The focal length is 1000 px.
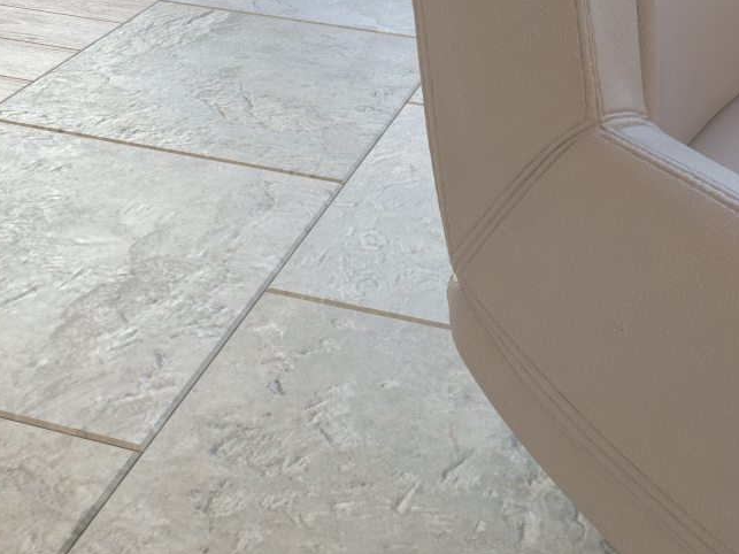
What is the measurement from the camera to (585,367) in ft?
2.18

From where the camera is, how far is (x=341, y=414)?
1.20 metres

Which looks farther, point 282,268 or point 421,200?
point 421,200

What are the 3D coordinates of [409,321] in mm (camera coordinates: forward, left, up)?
(1374, -55, -61)

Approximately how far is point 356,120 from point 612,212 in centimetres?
131

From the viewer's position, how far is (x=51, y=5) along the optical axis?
2390 millimetres

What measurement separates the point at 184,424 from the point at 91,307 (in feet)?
0.94

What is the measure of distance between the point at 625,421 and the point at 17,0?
84.3 inches

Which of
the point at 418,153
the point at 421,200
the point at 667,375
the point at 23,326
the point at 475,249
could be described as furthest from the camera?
the point at 418,153

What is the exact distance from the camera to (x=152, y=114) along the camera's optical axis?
1.91 meters

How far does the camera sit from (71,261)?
1.47 meters

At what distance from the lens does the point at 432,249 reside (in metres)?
1.52

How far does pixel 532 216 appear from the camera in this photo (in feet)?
2.30

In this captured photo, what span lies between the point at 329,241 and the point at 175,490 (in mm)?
558

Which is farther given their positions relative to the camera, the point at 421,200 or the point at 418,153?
the point at 418,153

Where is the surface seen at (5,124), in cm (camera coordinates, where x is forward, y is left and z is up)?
(185, 65, 27)

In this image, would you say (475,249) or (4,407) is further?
(4,407)

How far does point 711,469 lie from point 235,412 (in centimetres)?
71

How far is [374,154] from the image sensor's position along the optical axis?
1793mm

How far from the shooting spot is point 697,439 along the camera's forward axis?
0.59m

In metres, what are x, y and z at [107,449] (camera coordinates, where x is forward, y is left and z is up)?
(1.13, 0.30, -0.20)

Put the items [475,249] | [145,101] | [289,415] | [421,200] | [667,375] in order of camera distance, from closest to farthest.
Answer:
[667,375]
[475,249]
[289,415]
[421,200]
[145,101]

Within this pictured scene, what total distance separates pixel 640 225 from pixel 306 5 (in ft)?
6.40
